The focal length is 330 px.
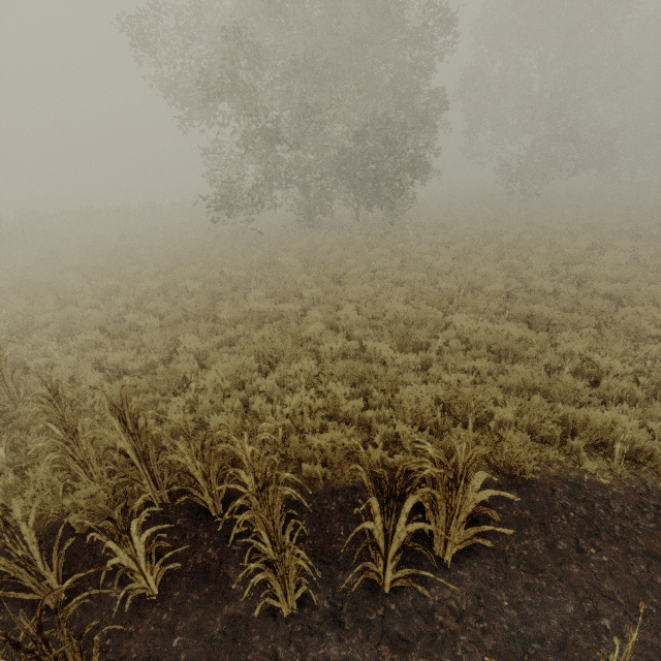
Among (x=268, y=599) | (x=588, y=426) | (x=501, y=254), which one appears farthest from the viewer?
(x=501, y=254)

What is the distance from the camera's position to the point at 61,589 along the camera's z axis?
2.29 meters

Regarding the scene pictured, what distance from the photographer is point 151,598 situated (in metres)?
3.46

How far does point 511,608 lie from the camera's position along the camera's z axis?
325cm

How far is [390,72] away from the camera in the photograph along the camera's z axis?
16.2 meters

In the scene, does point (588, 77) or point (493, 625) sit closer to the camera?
point (493, 625)

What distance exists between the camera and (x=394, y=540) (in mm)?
2947

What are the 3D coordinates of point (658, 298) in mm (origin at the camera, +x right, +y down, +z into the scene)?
(8403, -807, 8469)

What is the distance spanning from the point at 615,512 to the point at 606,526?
270 mm

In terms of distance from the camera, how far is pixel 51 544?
3.99 meters

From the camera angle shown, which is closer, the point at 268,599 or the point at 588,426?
the point at 268,599

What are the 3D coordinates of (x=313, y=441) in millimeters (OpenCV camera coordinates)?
(-243, 1583, 4711)

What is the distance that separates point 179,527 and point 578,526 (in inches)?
191

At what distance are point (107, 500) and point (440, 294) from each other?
8.41m

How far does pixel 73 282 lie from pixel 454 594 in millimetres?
15028

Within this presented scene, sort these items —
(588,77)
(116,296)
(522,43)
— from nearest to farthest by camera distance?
(116,296), (588,77), (522,43)

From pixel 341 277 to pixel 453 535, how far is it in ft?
31.7

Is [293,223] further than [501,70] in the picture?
No

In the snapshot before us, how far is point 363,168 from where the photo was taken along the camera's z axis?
16.5 m

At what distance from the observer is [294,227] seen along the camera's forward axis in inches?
803

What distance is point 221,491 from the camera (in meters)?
4.07

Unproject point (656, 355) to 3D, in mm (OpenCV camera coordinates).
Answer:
(6316, 490, 6406)

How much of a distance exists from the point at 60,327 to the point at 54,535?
248 inches
